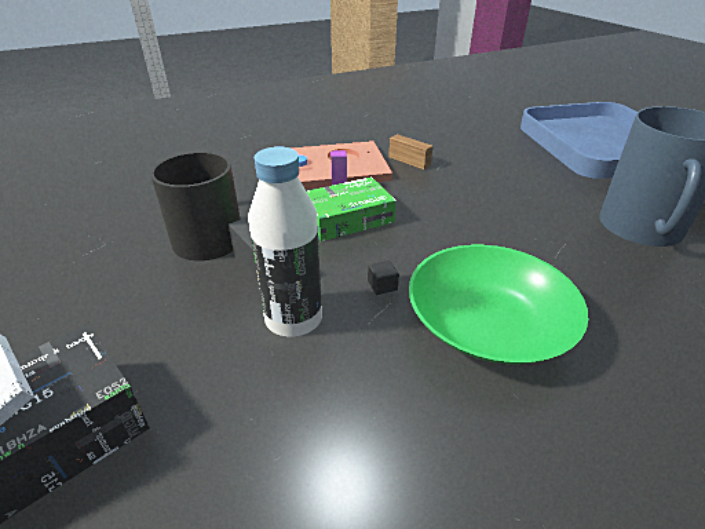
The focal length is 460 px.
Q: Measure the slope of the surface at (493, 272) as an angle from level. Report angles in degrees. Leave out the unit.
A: 40
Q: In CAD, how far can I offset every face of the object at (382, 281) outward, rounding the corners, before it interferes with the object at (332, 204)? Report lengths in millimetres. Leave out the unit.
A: 81
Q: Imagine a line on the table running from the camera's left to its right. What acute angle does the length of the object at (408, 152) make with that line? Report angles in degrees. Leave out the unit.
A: 41
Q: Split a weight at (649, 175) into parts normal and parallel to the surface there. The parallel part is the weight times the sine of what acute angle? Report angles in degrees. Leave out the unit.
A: 89
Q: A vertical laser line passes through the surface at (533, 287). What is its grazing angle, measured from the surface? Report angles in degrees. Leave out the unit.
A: 50
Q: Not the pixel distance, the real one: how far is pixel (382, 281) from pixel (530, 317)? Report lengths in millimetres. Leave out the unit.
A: 133
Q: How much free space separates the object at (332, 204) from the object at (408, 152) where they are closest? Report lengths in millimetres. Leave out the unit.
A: 107
